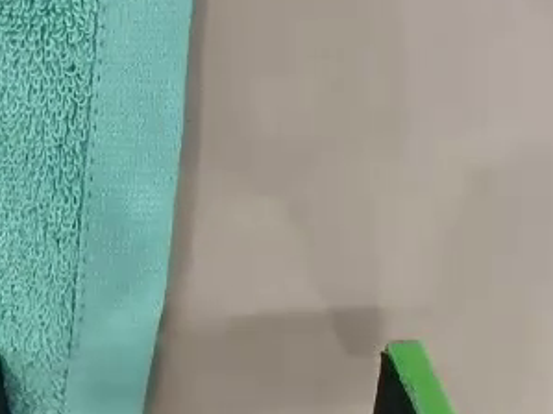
Q1. Find which of point column 502, row 230 and point column 115, row 61 lies farther from the camera.
A1. Point column 502, row 230 is the more distant one.

Q2. How far is point column 159, row 400 from me, looking through this camera?
A2. Looks like 0.152 metres.

Q3. Find the distance between point column 498, row 280 and the camera.
A3. I'd say 0.161 metres.

